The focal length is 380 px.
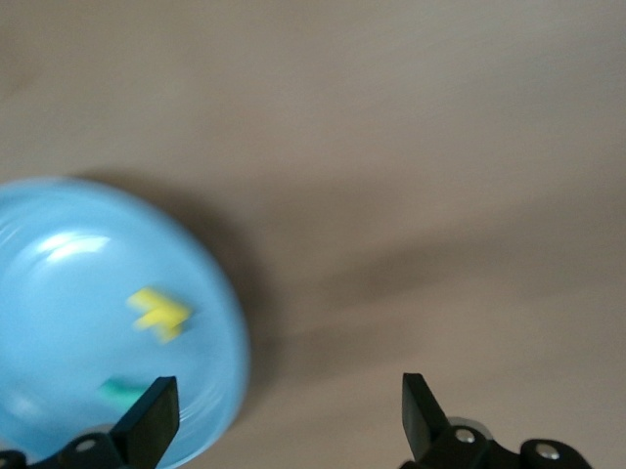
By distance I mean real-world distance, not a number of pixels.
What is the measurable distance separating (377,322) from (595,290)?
0.420 feet

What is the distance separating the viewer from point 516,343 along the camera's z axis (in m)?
0.23

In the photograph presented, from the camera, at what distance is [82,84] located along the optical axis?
0.21 m

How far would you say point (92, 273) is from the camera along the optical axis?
23.1 centimetres

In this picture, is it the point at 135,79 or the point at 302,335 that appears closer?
the point at 135,79

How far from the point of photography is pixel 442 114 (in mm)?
199

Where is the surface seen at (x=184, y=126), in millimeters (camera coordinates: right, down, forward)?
(-73, -62, 209)

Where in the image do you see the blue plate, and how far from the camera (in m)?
(60,293), 0.237 m

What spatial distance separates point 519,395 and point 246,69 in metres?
0.26

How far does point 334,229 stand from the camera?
8.65 inches

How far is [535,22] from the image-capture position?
0.604 feet

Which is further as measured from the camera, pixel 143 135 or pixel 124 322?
pixel 124 322

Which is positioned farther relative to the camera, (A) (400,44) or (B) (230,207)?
(B) (230,207)

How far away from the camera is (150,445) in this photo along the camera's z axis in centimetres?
12.4

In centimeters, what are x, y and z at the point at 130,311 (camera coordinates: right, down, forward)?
(-11.7, 4.6, 23.7)

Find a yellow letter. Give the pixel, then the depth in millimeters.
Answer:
(159,314), 231 millimeters

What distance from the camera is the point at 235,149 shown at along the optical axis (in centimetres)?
21.1

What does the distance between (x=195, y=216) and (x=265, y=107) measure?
0.245 feet

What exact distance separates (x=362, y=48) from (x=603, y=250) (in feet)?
0.57

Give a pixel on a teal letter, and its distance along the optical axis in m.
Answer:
(122, 390), 0.253 m
